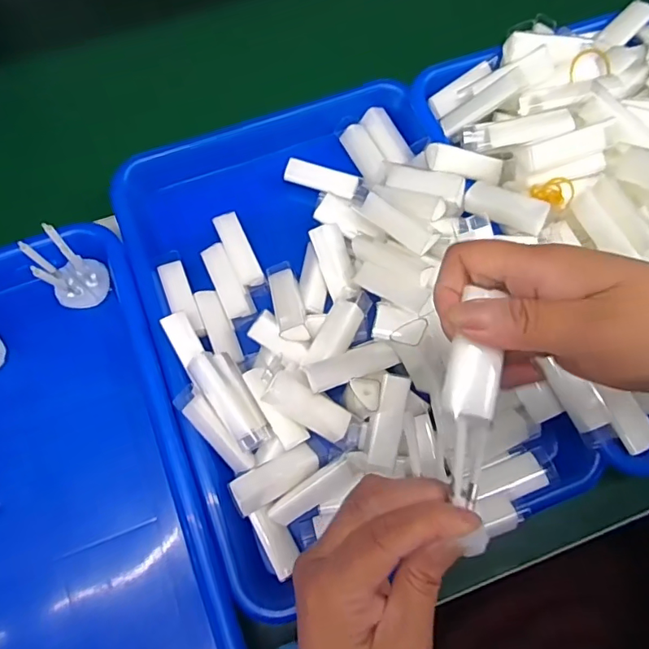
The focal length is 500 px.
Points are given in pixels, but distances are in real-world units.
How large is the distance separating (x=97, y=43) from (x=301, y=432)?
61.1 cm

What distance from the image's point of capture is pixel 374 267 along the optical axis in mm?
335

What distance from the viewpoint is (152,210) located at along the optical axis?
14.45 inches

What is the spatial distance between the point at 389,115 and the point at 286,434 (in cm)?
26.4

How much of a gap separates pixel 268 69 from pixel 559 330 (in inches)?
27.58

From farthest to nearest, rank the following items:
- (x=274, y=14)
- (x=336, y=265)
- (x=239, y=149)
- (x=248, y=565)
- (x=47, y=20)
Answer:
(x=274, y=14) > (x=47, y=20) > (x=239, y=149) > (x=336, y=265) > (x=248, y=565)

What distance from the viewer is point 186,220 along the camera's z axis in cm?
37.2

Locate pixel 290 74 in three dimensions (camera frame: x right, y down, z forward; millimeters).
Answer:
(-51, -381, 756)

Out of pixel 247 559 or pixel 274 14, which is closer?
pixel 247 559

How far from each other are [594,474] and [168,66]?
71.4 cm

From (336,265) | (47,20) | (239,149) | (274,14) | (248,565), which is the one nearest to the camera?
(248,565)

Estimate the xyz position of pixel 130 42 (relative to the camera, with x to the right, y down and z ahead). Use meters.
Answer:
(-0.259, -0.376, 0.663)

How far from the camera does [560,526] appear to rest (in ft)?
1.070

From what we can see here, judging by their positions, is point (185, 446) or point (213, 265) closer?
point (185, 446)

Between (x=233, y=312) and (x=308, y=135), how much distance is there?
0.162 meters

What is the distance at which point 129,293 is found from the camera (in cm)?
34.0

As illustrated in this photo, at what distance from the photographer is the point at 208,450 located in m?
0.312

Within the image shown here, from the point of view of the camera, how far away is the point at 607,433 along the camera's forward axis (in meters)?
0.311

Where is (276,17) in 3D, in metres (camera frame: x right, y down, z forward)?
(-0.068, -0.442, 0.714)

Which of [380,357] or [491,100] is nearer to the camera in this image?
[380,357]

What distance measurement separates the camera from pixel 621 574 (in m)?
0.332

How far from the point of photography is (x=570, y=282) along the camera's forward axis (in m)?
0.191

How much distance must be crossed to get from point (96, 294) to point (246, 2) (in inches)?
21.65
